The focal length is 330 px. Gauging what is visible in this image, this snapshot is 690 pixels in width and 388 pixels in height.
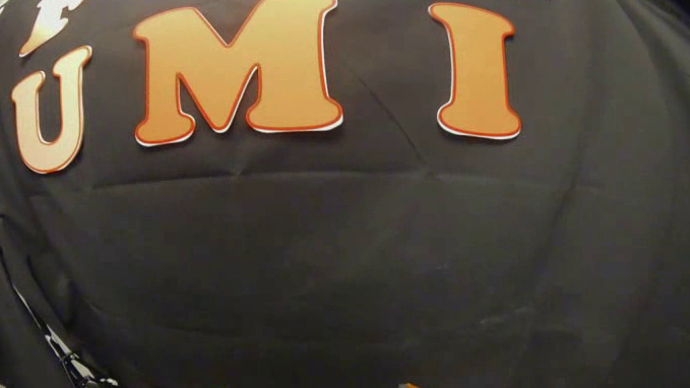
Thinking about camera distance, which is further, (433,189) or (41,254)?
(41,254)

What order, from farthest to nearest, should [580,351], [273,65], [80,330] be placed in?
[80,330] > [580,351] > [273,65]

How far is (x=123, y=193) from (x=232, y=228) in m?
0.253

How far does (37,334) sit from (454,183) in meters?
1.187

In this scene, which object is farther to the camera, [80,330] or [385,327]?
[80,330]

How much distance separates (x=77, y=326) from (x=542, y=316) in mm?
1319

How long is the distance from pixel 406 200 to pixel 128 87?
1.902 feet

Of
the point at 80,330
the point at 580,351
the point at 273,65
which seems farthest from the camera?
the point at 80,330

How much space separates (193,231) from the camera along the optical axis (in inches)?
22.70

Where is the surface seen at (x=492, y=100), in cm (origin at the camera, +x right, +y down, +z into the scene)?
(25.7, -20.3, 53.0)

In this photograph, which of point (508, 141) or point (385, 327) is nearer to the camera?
point (508, 141)

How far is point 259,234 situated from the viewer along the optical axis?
574 mm

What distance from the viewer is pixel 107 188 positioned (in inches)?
22.25

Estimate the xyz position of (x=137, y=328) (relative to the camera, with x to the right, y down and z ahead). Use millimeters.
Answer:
(-533, 368, 664)

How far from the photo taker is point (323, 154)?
1.791 feet

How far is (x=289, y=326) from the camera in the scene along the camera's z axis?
2.023 feet

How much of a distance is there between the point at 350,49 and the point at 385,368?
0.730 meters

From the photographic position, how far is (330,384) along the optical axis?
0.646 metres

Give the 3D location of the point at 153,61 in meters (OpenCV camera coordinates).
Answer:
(-0.342, -0.317, 0.515)

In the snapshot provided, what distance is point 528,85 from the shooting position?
1.730 ft

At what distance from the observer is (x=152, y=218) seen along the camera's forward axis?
1.887 feet

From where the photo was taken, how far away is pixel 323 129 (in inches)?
21.16

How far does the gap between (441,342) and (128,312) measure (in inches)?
29.85
